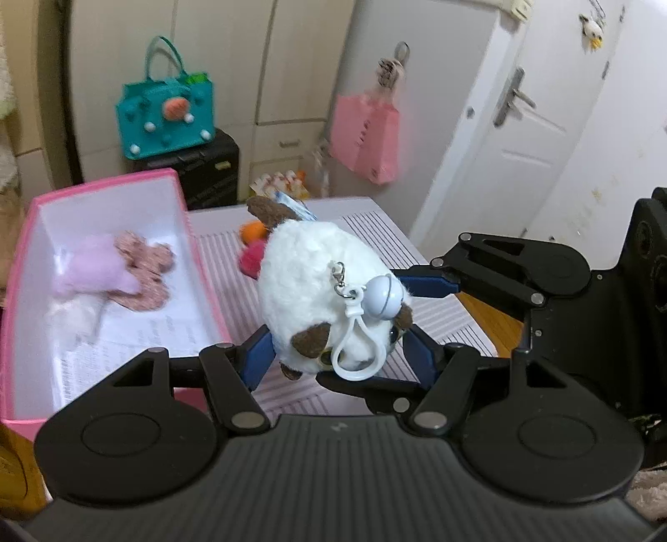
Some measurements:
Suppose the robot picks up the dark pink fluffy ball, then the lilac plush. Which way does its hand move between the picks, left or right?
left

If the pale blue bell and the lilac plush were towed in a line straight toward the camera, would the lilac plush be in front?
no

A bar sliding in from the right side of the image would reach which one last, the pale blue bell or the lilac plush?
the lilac plush

